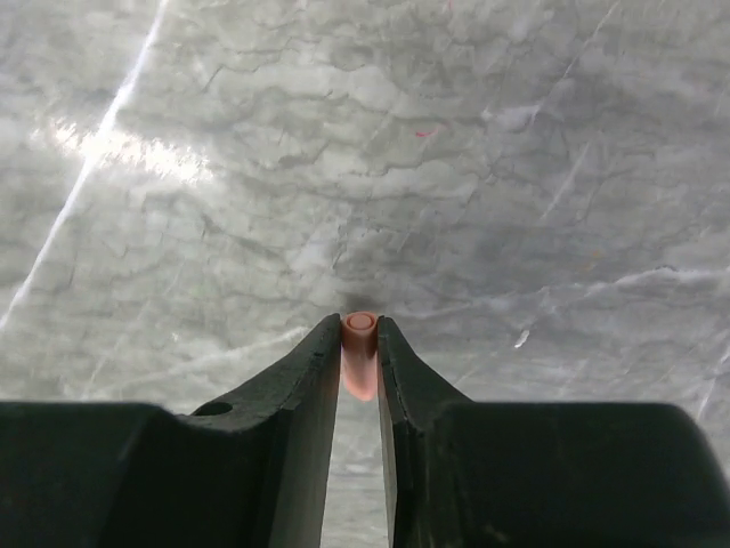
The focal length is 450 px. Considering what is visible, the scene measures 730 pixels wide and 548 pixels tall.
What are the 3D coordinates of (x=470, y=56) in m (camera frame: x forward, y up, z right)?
(0.122, 0.059, 0.026)

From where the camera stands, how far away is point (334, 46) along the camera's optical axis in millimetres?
118

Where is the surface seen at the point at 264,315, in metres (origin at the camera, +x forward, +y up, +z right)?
(0.159, -0.016, -0.039)

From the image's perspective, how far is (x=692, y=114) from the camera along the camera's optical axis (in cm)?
13.4

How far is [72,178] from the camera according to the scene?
0.131 m

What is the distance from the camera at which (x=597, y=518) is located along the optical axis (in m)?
0.029

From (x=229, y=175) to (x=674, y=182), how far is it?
0.141 metres

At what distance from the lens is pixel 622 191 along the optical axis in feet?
0.475

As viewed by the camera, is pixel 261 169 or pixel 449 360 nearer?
pixel 261 169

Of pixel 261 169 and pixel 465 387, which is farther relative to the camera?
pixel 465 387

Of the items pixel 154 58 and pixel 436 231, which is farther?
pixel 436 231

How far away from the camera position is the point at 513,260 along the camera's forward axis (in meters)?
0.155

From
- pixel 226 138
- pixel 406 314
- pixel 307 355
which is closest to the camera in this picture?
pixel 307 355

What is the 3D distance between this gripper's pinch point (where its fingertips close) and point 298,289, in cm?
2.5

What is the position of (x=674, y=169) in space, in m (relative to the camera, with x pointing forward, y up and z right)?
(0.142, 0.033, 0.097)

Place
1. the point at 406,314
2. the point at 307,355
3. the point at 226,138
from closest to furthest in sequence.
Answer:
the point at 307,355, the point at 226,138, the point at 406,314

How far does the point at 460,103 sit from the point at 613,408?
11.1 cm

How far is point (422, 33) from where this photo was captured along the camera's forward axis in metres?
0.118

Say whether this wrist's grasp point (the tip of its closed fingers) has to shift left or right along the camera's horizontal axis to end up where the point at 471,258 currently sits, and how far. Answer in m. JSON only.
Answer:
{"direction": "right", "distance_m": 0.039}

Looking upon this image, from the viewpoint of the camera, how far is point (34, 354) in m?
0.160

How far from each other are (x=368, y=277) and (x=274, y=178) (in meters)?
0.046

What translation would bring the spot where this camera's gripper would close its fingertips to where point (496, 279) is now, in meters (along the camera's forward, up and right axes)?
(0.009, 0.016, 0.049)

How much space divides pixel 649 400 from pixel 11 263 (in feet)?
0.821

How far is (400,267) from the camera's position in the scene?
0.153m

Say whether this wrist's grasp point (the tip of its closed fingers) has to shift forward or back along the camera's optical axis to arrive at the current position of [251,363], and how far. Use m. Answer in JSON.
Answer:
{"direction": "forward", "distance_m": 0.020}

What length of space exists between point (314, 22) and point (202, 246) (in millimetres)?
75

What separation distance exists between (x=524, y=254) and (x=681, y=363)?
0.094 meters
